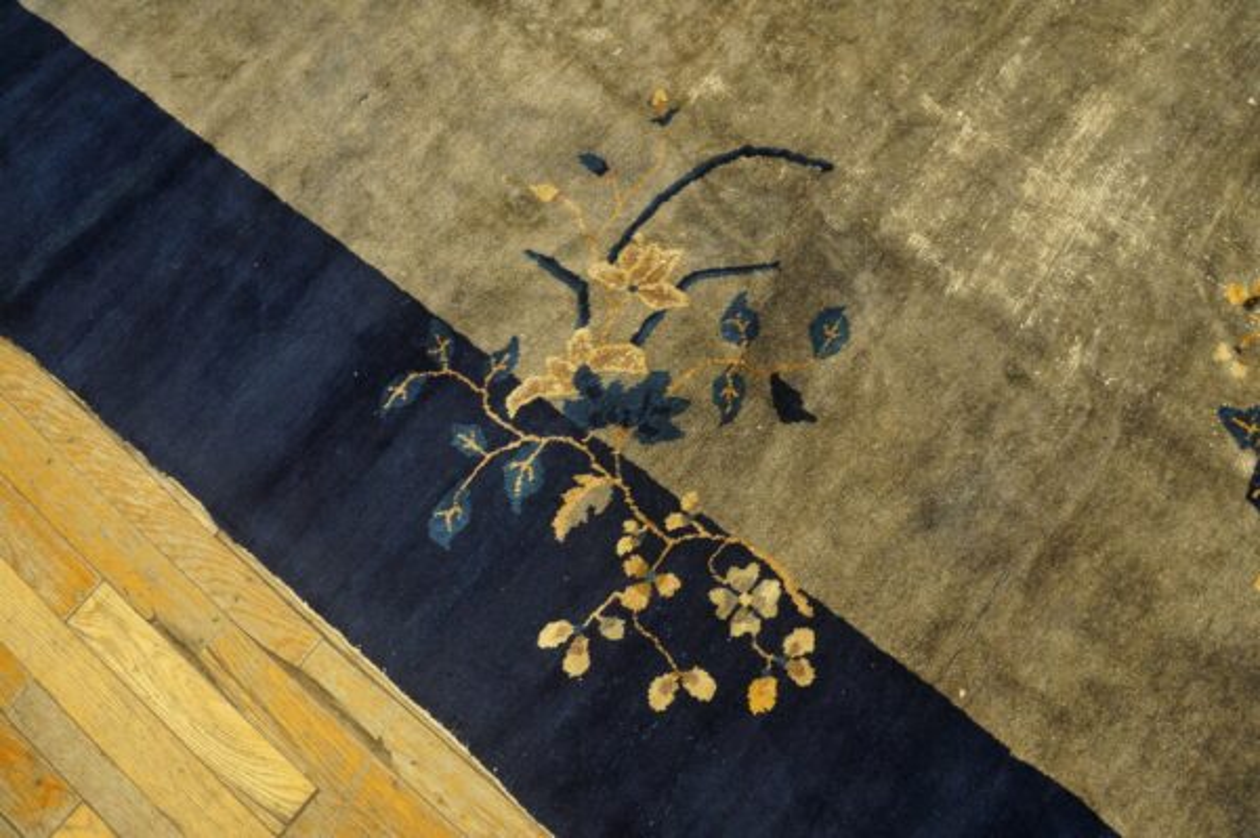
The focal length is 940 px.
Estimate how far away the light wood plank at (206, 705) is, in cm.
104.3
